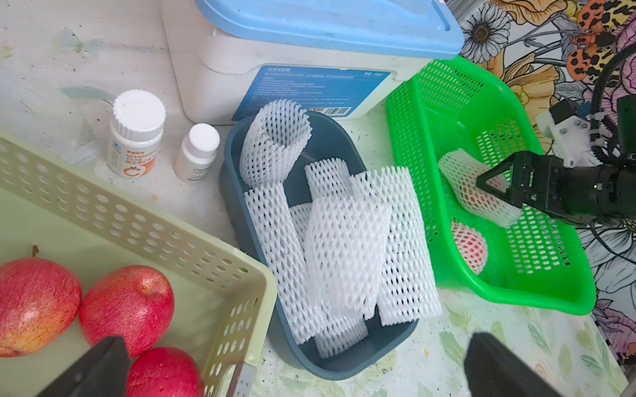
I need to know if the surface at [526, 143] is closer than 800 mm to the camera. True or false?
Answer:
true
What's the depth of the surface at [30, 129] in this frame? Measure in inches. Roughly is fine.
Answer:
12 in
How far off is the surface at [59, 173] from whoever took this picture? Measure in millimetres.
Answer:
242 mm
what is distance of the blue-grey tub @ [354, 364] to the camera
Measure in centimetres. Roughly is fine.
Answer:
31 cm
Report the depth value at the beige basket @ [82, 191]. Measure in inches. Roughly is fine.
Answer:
10 in
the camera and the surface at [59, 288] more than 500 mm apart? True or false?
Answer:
false
